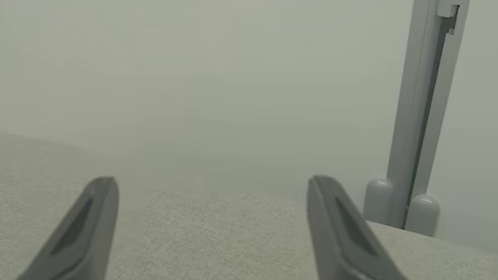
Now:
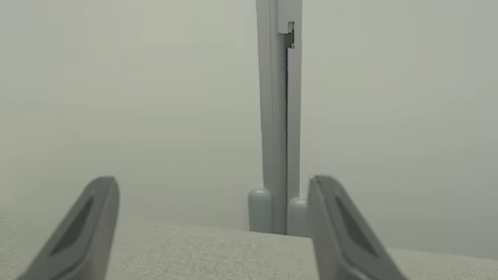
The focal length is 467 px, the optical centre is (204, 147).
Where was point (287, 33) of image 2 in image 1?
[448, 17]
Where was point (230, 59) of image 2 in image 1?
[375, 39]
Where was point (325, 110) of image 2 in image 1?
[476, 106]
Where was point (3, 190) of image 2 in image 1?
[117, 142]
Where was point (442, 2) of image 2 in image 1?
out of view
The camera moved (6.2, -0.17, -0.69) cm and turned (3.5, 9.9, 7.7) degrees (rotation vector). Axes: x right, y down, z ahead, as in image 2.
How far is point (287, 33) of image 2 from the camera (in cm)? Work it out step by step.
Match in image 1: (448, 17)
Lens distortion: small
Corrected for the turn = (448, 17) rotated by (-3.5, -9.9, -7.7) degrees = (335, 31)
Shift in x = 335 - 287 = 48 px
Pixels from centre = 335 - 204 = 131 px
Depth = (focal length × move right - pixels from centre × move ahead) / shift = (467 × 6.2 - 131 × (-0.69)) / 48 = (2895.4 - (-90.39)) / 48 = 2985.79 / 48 = 62.2 cm
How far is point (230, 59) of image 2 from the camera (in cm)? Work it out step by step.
Match in image 1: (375, 39)
Lens distortion: small
Corrected for the turn = (375, 39) rotated by (-3.5, -9.9, -7.7) degrees = (274, 57)
Shift in x = 274 - 230 = 44 px
Pixels from centre = 274 - 204 = 70 px
Depth = (focal length × move right - pixels from centre × move ahead) / shift = (467 × 6.2 - 70 × (-0.69)) / 44 = (2895.4 - (-48.3)) / 44 = 2943.7 / 44 = 66.9 cm
